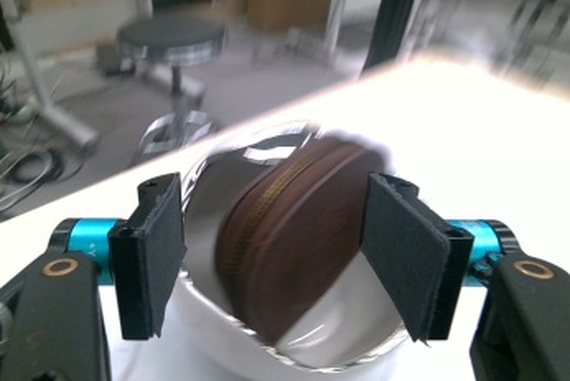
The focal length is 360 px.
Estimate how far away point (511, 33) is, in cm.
266.8
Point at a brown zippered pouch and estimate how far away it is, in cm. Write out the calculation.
Position in the image: (289, 231)
Endpoints: (232, 306), (361, 145)
Size in the image = sqrt((361 - 232)**2 + (306 - 145)**2) = 206 px
Actual size ~ 8.9 cm
Distance from the camera = focal length * actual size / size in the image = 360 * 8.9 / 206 = 15.6 cm
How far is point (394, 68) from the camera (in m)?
0.577
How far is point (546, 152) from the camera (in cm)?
38.6
